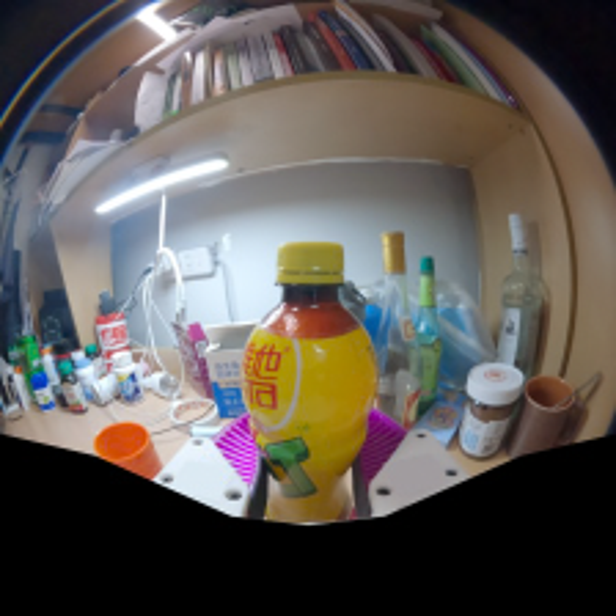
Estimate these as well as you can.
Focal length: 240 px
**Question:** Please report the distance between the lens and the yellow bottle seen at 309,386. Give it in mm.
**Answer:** Measured from the camera, the yellow bottle seen at 309,386 is 69 mm away.

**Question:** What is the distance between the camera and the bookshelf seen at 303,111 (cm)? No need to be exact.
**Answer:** The bookshelf seen at 303,111 sits 23 cm from the camera.

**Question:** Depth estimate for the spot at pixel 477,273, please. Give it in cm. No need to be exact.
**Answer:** The z-distance from the camera to the spot at pixel 477,273 is 52 cm.

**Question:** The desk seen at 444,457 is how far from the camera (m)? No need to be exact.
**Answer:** The camera sees the desk seen at 444,457 at a depth of 0.07 m.

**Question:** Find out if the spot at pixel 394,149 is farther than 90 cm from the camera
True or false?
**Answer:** False

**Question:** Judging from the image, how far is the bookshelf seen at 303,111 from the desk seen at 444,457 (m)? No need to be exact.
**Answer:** The segment joining the bookshelf seen at 303,111 and the desk seen at 444,457 has a length of 0.36 m.

